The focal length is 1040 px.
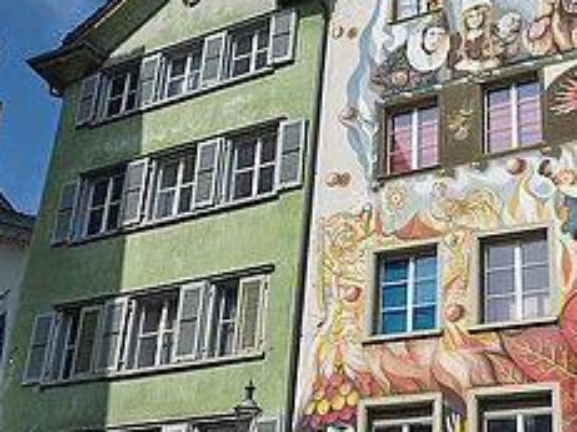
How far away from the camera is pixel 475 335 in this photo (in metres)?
16.7

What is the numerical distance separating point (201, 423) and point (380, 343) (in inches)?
153

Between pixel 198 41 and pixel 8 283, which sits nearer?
pixel 198 41

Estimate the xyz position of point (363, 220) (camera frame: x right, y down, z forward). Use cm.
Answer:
(139, 9, 1912)

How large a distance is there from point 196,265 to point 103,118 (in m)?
5.72

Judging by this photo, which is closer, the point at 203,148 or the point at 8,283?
the point at 203,148

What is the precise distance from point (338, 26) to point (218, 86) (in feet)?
10.2

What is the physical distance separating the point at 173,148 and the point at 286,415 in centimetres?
718

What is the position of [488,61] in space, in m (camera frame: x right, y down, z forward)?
(3.68, -2.84, 18.74)

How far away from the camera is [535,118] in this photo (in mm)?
17800

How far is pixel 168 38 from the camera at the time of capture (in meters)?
24.9

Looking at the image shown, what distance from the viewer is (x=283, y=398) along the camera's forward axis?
18548 mm

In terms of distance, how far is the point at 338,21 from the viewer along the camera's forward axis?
21.7 metres

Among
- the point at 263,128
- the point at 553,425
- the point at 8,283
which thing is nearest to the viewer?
the point at 553,425

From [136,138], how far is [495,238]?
9917 mm

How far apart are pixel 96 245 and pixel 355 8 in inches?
300

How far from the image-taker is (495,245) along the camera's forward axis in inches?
682

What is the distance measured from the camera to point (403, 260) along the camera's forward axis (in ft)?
60.7

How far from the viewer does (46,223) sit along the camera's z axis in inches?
978

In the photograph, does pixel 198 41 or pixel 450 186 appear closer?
pixel 450 186

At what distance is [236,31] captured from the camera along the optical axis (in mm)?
23513

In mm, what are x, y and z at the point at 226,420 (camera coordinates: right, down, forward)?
(-1055, 3603, 19250)

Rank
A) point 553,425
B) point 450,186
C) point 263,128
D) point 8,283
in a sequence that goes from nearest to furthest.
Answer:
point 553,425 → point 450,186 → point 263,128 → point 8,283
